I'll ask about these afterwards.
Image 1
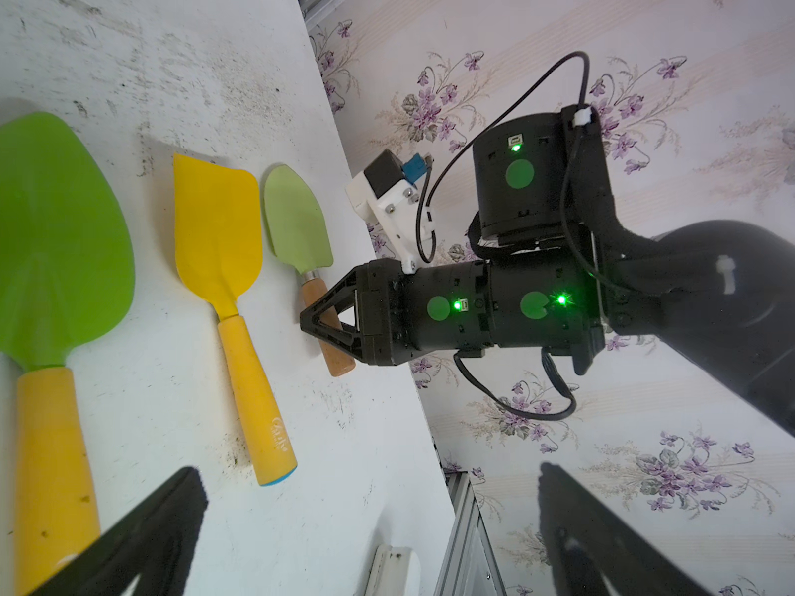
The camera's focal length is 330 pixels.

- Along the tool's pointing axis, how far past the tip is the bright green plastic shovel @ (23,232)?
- 82 millimeters
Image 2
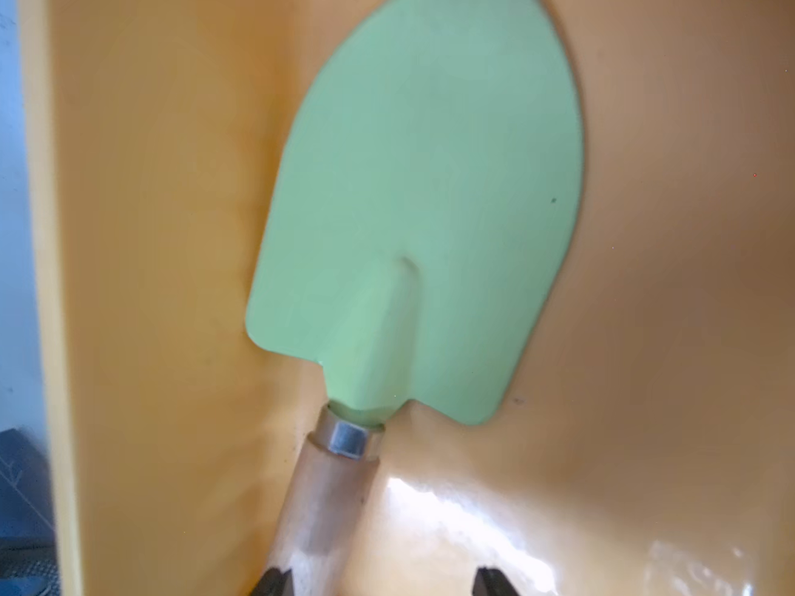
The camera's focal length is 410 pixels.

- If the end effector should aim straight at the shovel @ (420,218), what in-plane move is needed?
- Right 12 millimeters, up 72 millimeters
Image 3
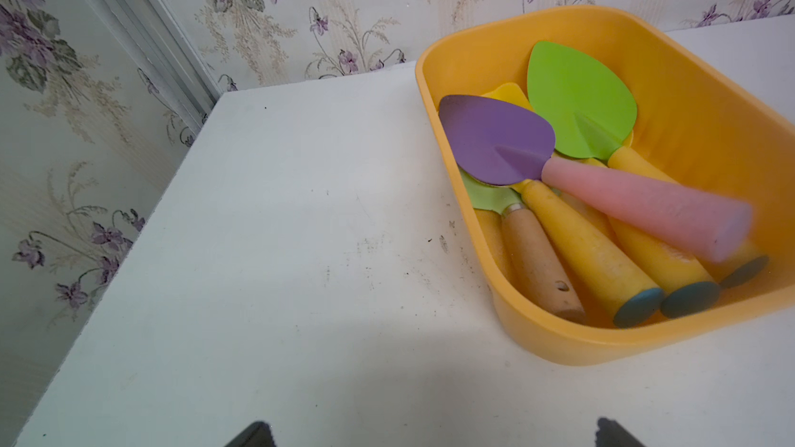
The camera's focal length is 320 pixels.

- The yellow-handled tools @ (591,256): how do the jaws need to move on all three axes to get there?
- Right 76 millimeters, up 15 millimeters, forward 81 millimeters
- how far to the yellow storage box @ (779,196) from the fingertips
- 197 millimeters
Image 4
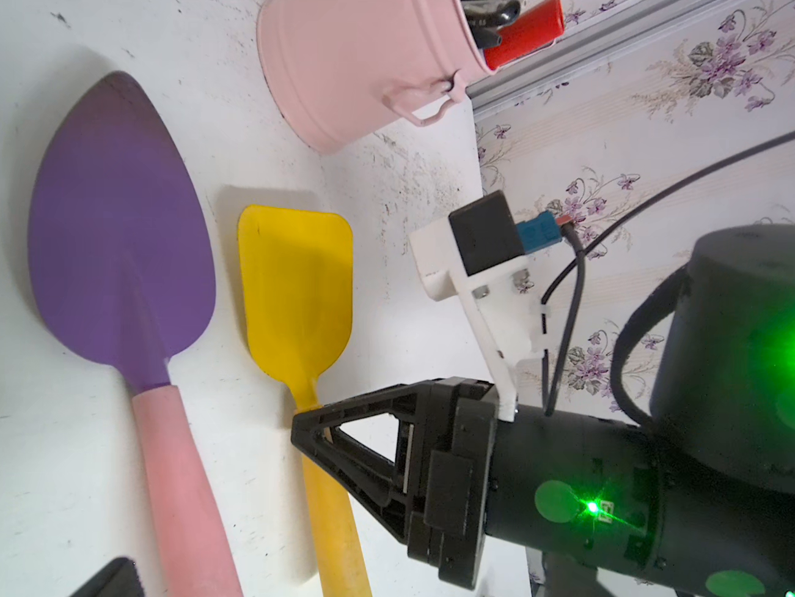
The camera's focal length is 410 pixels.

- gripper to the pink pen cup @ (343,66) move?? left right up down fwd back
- Left 4 millimeters, up 114 millimeters, forward 206 millimeters
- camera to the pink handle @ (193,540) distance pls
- 155 millimeters
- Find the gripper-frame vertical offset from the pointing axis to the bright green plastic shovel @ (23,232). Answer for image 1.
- Up 44 millimeters
